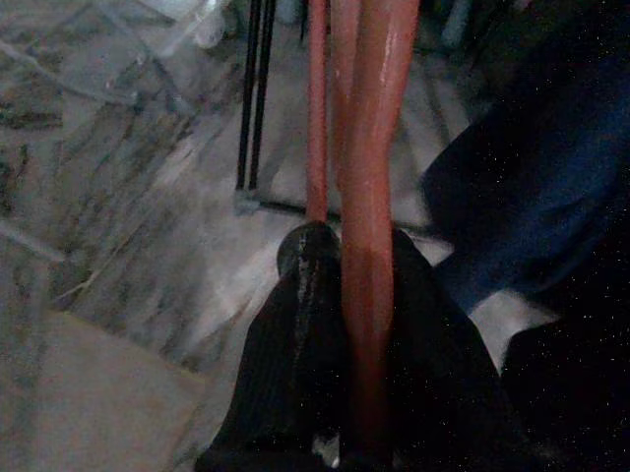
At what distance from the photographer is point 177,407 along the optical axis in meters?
0.670

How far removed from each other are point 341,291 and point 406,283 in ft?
0.036

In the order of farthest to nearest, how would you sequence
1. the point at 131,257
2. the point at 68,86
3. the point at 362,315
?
the point at 68,86
the point at 131,257
the point at 362,315

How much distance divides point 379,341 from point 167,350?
2.418 feet

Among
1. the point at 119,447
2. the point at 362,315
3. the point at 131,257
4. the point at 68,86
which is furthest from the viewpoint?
the point at 68,86

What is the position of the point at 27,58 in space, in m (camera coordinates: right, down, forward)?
(-0.737, -0.440, 1.015)

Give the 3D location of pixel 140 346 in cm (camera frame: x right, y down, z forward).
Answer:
(-31.7, 20.7, 71.5)

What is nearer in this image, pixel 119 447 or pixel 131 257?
pixel 119 447

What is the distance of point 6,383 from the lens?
0.658m

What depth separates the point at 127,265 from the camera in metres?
0.792

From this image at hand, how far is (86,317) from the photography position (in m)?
0.730

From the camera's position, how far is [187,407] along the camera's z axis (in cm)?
67.2

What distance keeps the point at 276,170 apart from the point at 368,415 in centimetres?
93.1

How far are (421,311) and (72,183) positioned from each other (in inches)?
39.06

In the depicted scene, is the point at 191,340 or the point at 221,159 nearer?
the point at 191,340

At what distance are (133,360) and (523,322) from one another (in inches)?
30.50

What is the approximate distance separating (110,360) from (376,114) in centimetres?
77.6

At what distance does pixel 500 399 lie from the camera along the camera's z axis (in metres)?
0.055

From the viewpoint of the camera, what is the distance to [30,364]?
0.678m

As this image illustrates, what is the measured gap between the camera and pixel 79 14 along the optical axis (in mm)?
1182

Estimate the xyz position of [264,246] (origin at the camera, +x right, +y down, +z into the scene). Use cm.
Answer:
(-11.1, 3.2, 84.9)

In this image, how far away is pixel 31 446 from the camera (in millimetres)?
617

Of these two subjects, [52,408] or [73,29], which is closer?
[52,408]
